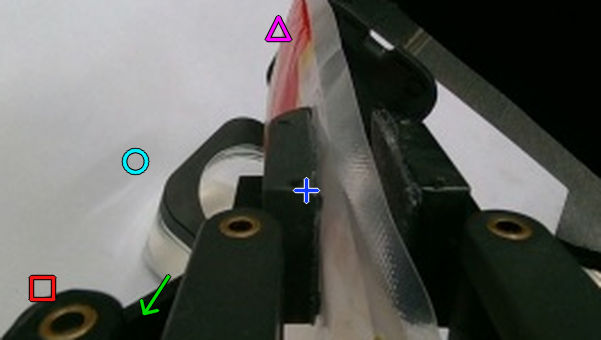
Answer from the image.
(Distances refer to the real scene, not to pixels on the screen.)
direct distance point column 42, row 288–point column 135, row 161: 9.1 cm
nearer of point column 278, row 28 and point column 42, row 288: Point column 42, row 288
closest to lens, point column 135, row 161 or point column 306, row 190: Point column 306, row 190
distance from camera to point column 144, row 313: 7.0 cm
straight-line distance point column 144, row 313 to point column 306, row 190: 3.1 cm
